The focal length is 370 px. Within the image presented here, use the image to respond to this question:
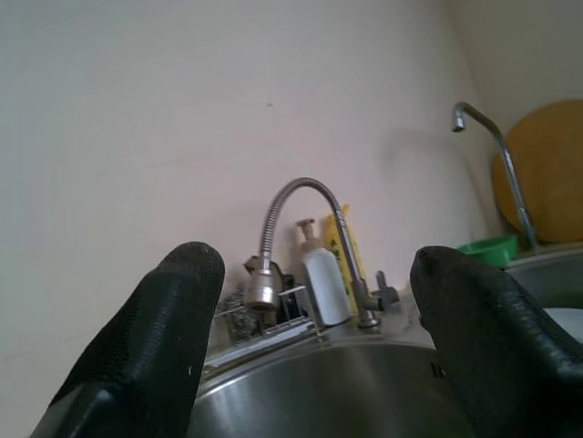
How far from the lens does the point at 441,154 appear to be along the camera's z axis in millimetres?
828

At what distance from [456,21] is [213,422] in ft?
3.260

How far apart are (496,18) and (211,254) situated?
990 mm

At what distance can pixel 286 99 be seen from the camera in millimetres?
740

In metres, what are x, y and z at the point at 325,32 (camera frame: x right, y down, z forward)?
(0.068, -0.401, 0.798)

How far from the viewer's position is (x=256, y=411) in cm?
47.7

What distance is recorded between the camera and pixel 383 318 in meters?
0.586

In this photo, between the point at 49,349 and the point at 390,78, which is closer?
the point at 49,349

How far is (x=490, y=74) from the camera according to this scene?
33.83 inches

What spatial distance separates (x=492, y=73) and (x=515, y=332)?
38.07 inches

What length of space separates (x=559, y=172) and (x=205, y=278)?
884 mm

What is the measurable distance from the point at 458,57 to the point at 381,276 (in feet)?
2.107

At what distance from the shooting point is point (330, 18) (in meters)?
0.807

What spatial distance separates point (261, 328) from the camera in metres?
0.553

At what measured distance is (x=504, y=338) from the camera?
2.45 inches

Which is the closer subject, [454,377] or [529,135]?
[454,377]

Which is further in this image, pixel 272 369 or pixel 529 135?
pixel 529 135

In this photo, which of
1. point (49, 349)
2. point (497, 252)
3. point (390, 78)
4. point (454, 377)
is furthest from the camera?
point (390, 78)

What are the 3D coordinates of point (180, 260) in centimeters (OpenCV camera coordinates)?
(-2.5, 0.9, 8.3)

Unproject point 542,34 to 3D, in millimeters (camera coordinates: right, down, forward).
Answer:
(530, -394, 790)

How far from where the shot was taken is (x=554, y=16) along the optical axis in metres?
0.780

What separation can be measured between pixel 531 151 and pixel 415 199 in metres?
0.275

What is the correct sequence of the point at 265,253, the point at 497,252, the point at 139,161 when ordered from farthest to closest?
the point at 497,252, the point at 139,161, the point at 265,253
